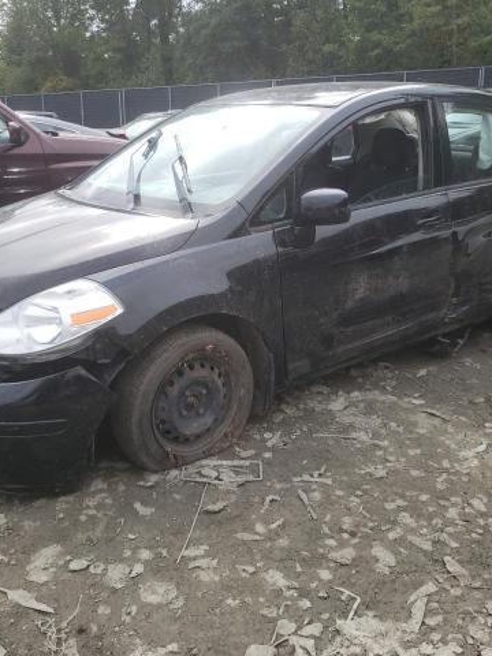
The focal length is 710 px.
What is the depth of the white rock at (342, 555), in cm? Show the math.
Opposite edges: (330, 559), (356, 551)
Physical size ~ 10.1 cm
Apparent size = sqrt((356 - 330)**2 + (559 - 551)**2) = 27 px
Depth = focal length * physical size / apparent size = 710 * 10.1 / 27 = 265.6 cm
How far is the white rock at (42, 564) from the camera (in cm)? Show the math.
Opposite edges: (57, 544), (32, 582)
Physical size ~ 16.6 cm
Apparent size = sqrt((57 - 32)**2 + (582 - 544)**2) = 45 px
Depth = focal length * physical size / apparent size = 710 * 16.6 / 45 = 261.9 cm
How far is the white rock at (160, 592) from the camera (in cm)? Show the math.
Opposite edges: (139, 593), (177, 593)
Physical size ~ 13.3 cm
Apparent size = 177 - 139 = 38 px
Depth = focal length * physical size / apparent size = 710 * 13.3 / 38 = 248.5 cm
